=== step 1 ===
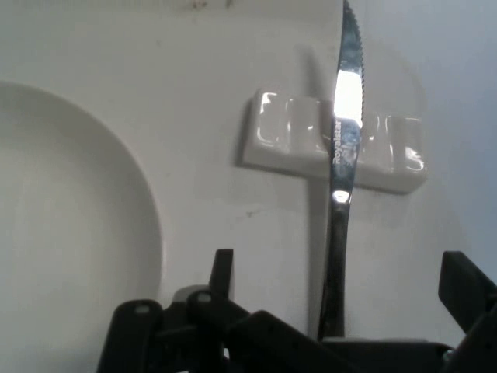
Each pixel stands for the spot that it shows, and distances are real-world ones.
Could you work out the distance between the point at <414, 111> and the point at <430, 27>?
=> 2.7 inches.
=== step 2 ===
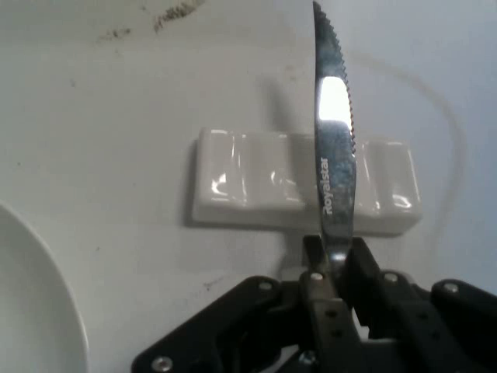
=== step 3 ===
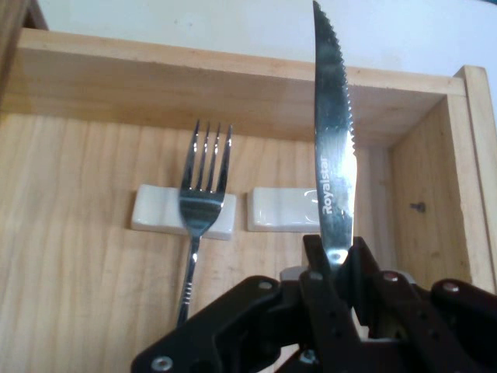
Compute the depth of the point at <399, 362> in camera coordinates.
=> 4.1 inches.
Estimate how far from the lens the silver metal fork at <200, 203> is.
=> 13.2 inches.
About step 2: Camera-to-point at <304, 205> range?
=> 7.9 inches.
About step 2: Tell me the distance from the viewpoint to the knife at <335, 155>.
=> 7.0 inches.
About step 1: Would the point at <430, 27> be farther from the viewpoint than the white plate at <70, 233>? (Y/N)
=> Y.
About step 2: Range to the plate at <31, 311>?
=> 7.0 inches.
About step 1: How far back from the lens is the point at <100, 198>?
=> 9.3 inches.
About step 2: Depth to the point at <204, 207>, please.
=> 7.9 inches.
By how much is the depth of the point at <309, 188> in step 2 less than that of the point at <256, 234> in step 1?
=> 2.0 inches.
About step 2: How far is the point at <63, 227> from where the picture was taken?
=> 8.1 inches.
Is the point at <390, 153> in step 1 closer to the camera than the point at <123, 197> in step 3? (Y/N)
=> Y.
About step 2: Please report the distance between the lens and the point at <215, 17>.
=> 10.1 inches.
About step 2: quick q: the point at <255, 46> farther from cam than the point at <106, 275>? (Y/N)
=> Y.
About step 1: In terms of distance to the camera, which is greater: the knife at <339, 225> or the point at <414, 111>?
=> The point at <414, 111>.
